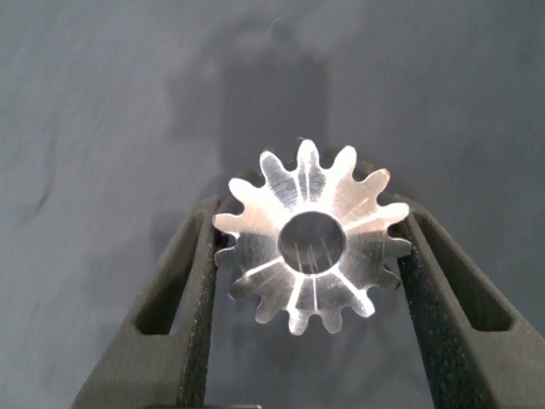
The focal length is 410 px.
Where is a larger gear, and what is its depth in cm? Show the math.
Pixel: (355, 217)
Opposite edges: (305, 139), (317, 315)
Span in pixels = √((317 - 305)² + (315 - 139)²) = 176 px
Actual span ≈ 4.4 cm
Distance = focal length · actual span / span in pixels = 410 · 4.4 / 176 = 10.3 cm
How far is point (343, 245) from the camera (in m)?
0.102
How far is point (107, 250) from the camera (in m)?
0.177
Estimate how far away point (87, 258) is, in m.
0.178
